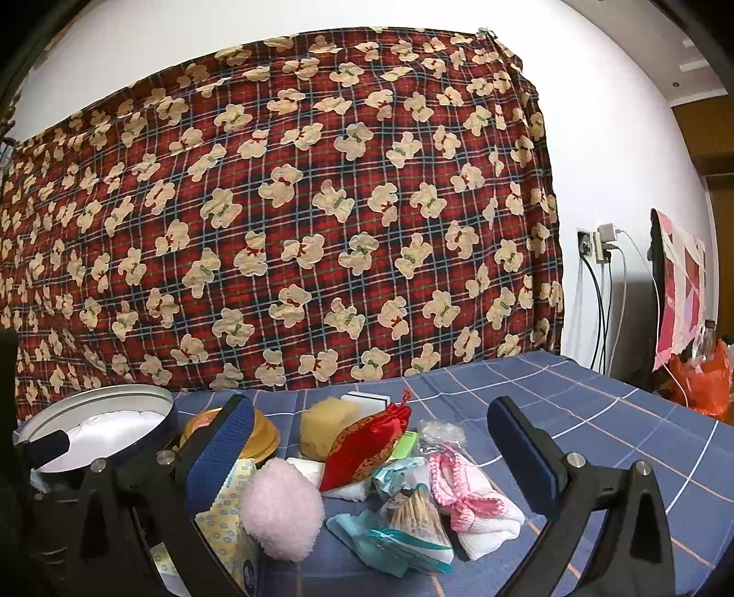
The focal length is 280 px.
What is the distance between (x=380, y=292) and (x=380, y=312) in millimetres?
38

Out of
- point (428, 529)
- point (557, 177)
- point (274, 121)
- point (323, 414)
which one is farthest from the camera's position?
point (557, 177)

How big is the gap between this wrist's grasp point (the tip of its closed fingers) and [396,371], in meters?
0.424

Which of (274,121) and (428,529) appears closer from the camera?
(428,529)

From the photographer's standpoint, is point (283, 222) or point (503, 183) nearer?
point (283, 222)

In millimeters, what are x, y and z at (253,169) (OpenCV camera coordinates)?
(-201, -253, 410)

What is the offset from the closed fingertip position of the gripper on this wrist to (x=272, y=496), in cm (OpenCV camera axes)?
(-6.5, 8.1, 2.0)

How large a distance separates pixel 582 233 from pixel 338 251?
2.230 ft

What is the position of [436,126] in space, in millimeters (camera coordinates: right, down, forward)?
(139, -399, 485)

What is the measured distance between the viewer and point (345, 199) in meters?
0.468

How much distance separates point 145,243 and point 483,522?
61.2 cm

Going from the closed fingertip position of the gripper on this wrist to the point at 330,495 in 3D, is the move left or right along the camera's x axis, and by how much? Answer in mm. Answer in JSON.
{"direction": "left", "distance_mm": 38}

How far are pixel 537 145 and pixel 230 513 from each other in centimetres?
82.6

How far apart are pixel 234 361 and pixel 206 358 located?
56mm

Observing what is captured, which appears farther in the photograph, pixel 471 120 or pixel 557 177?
pixel 557 177

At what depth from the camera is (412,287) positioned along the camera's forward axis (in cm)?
52.6

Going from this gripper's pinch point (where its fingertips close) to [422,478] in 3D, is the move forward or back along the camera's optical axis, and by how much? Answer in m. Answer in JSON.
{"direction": "forward", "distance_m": 0.055}

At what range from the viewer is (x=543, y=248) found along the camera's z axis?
538mm

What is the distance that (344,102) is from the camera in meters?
0.427

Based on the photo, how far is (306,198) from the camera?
446 mm

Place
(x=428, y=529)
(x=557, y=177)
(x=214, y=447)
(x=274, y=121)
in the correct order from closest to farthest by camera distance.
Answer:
(x=214, y=447), (x=428, y=529), (x=274, y=121), (x=557, y=177)

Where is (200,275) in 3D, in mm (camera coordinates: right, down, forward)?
(-293, -70, 419)

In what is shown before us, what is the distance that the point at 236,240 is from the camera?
1.399ft

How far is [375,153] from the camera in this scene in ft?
1.529

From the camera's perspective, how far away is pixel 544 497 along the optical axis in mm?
55

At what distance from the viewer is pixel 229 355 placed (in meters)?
0.462

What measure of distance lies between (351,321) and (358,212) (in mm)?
196
